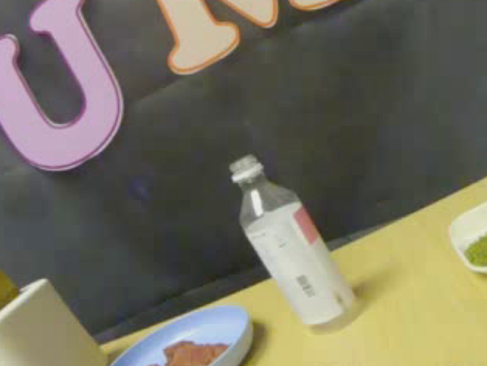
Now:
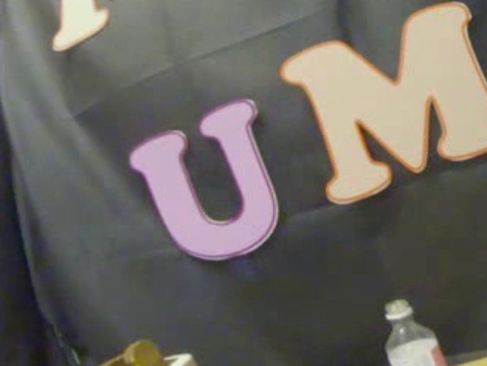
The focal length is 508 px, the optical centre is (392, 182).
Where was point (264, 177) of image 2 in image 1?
[102, 63]
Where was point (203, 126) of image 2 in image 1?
[33, 21]
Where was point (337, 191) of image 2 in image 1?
[180, 61]
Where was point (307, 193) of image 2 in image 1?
[151, 72]
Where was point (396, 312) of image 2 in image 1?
[242, 171]
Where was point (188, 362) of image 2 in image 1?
[42, 288]
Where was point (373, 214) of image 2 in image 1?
[225, 84]
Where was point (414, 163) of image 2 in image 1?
[264, 18]
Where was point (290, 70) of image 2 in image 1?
out of view
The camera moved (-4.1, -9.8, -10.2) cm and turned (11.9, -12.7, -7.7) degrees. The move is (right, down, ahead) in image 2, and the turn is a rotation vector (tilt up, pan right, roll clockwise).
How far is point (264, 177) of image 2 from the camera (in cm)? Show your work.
Match in image 1: (102, 63)
Lens distortion: too large to triangulate
Estimated depth ≈ 95.3 cm
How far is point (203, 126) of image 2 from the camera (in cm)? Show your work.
Match in image 1: (33, 21)
Lens distortion: too large to triangulate
Estimated depth ≈ 95.6 cm
